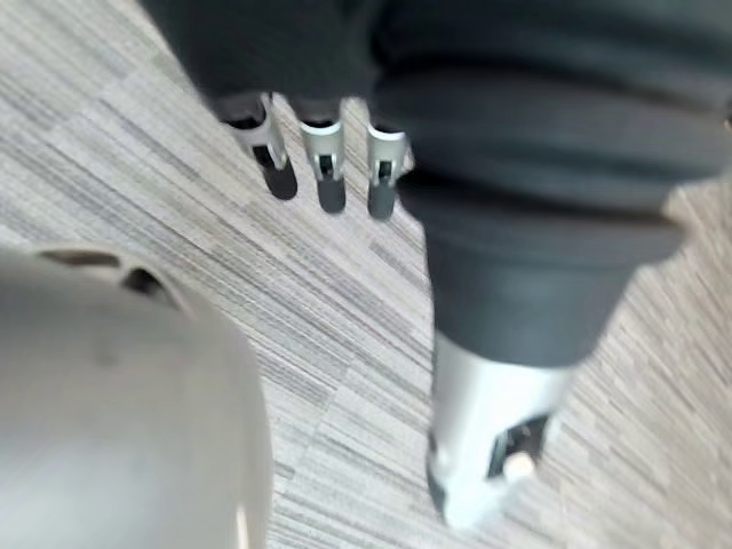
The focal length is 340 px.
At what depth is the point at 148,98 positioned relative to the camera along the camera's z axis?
18.62 inches

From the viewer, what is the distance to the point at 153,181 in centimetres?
46.8

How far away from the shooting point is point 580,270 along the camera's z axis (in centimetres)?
4.6

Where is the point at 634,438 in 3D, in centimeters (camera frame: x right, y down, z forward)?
(66.6, 39.3, 89.0)

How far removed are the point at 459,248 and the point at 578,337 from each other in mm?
23

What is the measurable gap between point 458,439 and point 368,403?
1.657 feet

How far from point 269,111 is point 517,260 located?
0.302 ft

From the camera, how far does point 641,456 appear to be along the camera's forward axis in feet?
2.922

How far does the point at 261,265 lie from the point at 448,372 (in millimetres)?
483

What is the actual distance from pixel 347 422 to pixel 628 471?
78.8cm

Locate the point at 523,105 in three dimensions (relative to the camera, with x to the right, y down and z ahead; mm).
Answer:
(16, -20, 39)

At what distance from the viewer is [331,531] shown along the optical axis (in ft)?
1.589

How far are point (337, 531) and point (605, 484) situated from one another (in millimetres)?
677

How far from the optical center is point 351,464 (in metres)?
0.515

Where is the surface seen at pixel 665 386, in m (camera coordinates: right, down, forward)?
(0.853, 0.294, 1.018)

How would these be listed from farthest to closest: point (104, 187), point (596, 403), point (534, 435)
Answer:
point (596, 403) > point (104, 187) > point (534, 435)

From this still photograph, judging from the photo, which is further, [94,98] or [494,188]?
[94,98]

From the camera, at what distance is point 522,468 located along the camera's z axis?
7.1 centimetres

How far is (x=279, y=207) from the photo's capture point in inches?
21.23

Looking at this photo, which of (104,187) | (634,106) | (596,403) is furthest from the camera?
(596,403)

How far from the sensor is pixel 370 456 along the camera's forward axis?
53.1 centimetres

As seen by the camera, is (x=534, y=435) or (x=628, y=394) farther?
(x=628, y=394)

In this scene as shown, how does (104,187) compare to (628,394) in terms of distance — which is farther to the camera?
(628,394)
